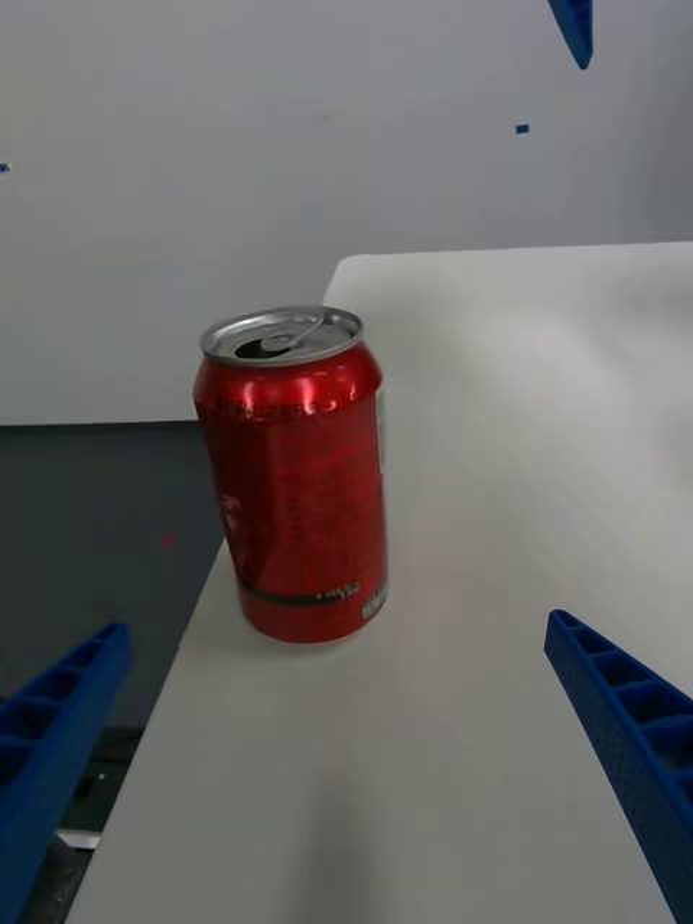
[request] Width of the can seen at <295, 428> please. Use m.
[reply] Approx. 0.061 m
[request] Compute the depth of the can seen at <295, 428> in camera coordinates. Use m.
[reply] Approx. 0.179 m
[request] Give an estimate of the overall length of the can seen at <295, 428>. Use m.
[reply] Approx. 0.132 m
